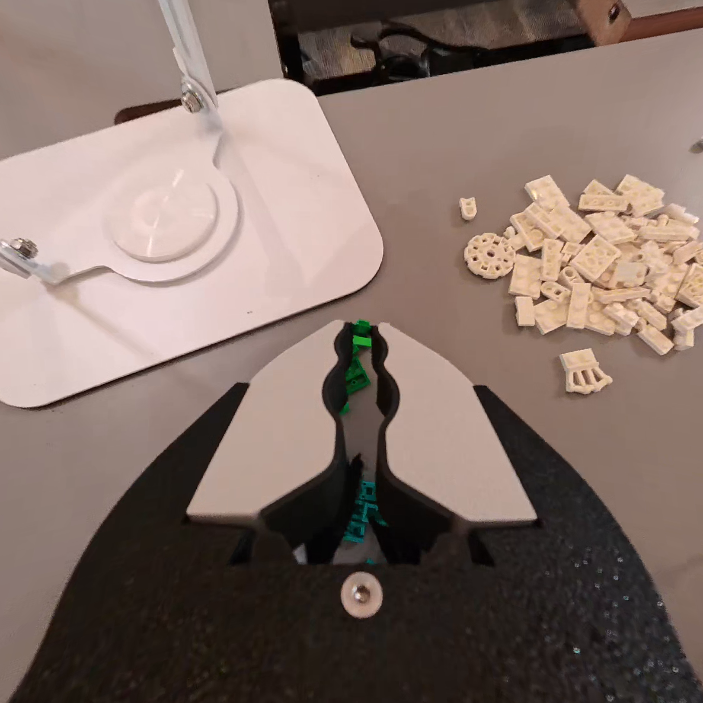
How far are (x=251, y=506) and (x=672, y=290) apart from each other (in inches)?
9.29

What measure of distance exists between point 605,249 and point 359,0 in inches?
10.76

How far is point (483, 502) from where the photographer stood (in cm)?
6.5

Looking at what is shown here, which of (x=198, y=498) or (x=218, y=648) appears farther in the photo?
(x=198, y=498)

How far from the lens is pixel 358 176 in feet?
0.723

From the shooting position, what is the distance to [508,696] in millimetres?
40

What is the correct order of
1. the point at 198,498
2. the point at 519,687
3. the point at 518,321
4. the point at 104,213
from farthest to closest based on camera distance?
the point at 104,213
the point at 518,321
the point at 198,498
the point at 519,687

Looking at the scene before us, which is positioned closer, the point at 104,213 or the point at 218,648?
the point at 218,648

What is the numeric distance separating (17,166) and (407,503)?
0.307 m

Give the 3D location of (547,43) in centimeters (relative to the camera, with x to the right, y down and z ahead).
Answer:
(16.1, -25.2, 28.3)

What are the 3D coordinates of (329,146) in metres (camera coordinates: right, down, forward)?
(-0.014, -0.130, 0.223)

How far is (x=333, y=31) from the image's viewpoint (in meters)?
0.287

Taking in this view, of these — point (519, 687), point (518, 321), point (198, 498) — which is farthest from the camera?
point (518, 321)

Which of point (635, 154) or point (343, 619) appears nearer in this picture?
point (343, 619)

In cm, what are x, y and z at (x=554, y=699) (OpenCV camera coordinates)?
(2.4, 4.1, 4.0)

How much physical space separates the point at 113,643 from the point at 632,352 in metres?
0.230

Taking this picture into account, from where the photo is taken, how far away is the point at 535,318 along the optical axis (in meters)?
0.186

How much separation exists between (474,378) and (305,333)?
9.4 centimetres

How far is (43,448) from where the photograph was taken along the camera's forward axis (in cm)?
18.0

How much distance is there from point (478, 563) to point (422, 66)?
1.157 feet

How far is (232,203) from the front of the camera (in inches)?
8.19

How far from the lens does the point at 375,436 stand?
17.6cm

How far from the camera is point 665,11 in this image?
0.250 metres
